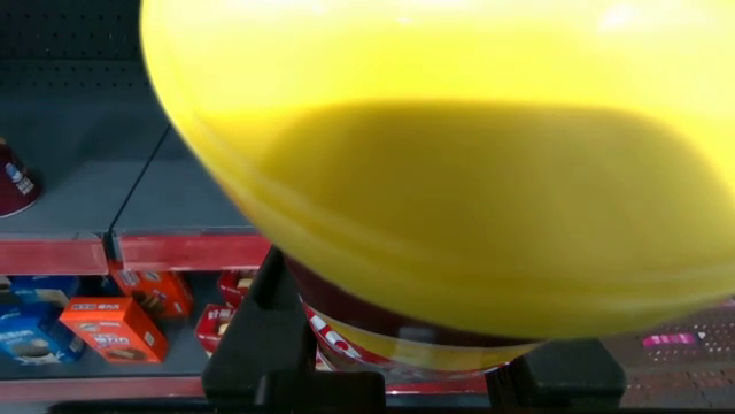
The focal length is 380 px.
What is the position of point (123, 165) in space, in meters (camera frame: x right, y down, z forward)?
(-0.297, -0.053, 0.456)

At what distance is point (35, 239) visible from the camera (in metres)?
0.381

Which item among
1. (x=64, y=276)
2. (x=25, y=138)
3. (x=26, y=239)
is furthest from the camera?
(x=64, y=276)

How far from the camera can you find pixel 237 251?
0.376m

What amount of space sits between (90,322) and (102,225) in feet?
0.981

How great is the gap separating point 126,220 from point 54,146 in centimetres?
20.8

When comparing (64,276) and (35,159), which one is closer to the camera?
(35,159)

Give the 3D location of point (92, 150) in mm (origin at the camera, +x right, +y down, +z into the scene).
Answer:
(-352, -75, 478)

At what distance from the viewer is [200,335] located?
61.2 centimetres

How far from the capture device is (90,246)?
15.02 inches

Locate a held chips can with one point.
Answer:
[459, 173]

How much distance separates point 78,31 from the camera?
0.511 meters

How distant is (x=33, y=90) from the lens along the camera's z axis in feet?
1.901

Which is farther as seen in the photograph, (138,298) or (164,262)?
(138,298)

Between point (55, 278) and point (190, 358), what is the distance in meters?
0.282

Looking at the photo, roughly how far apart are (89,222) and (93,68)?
0.287 meters

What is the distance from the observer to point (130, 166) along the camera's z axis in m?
0.454

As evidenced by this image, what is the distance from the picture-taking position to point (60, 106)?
0.561 m
